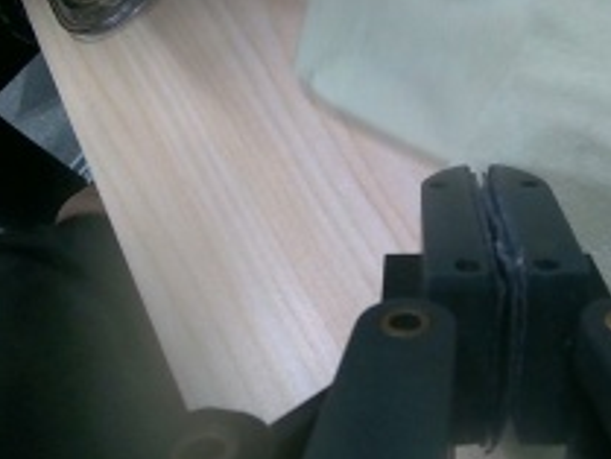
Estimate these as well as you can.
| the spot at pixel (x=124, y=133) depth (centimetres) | 19.3 |
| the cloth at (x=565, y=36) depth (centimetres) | 9.2 |
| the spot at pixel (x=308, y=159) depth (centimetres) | 14.6 |
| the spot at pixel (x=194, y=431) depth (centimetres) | 6.5 |
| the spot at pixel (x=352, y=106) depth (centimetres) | 14.2 |
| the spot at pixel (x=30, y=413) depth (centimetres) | 21.4 |
